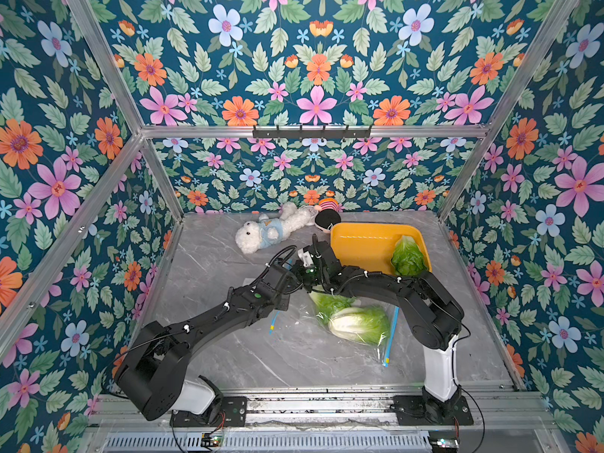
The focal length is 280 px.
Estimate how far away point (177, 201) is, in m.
1.210
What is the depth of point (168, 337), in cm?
46.2
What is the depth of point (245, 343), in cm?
87.8
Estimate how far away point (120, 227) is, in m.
0.891
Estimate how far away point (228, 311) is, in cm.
55.2
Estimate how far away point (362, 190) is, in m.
1.171
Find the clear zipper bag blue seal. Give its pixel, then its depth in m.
(368, 323), 0.823 m
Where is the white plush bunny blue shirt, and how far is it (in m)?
(250, 236), 1.045 m
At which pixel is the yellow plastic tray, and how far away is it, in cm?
(367, 245), 110.8 cm
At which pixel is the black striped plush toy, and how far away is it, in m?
(327, 214), 1.134 m
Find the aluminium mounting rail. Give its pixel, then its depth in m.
(324, 404), 0.767 m
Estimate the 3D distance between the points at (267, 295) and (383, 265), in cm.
55.9
